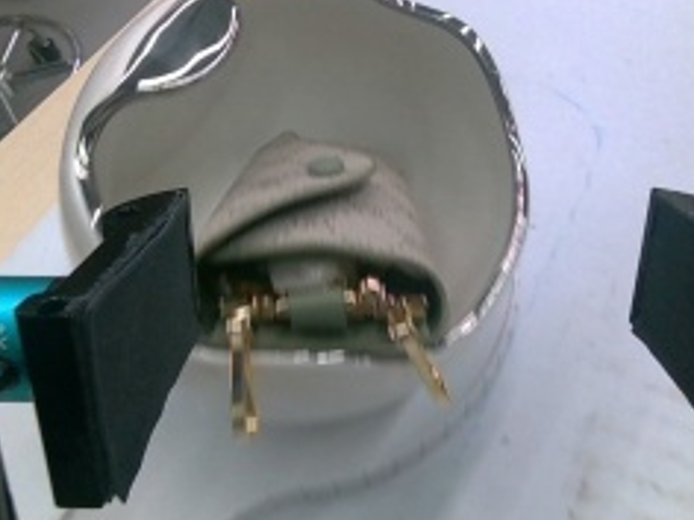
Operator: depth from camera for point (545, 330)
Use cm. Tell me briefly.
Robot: It's roughly 23.5 centimeters from the lens.
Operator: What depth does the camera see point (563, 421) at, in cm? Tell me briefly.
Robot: The depth is 21.8 centimeters.
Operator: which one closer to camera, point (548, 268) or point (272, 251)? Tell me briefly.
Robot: That's point (272, 251).
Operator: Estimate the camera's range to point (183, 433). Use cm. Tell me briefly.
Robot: I'd say 21.6 centimeters.
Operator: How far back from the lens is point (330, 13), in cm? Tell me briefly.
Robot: Roughly 19.9 centimeters from the viewpoint.
